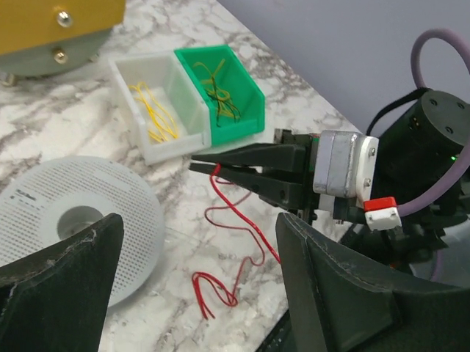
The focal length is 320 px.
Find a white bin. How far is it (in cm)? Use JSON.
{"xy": [154, 69], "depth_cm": 56.6}
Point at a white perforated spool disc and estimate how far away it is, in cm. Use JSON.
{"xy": [76, 188], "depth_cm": 39.8}
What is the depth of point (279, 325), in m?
0.46
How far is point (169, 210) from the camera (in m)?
0.49
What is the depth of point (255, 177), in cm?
28.3
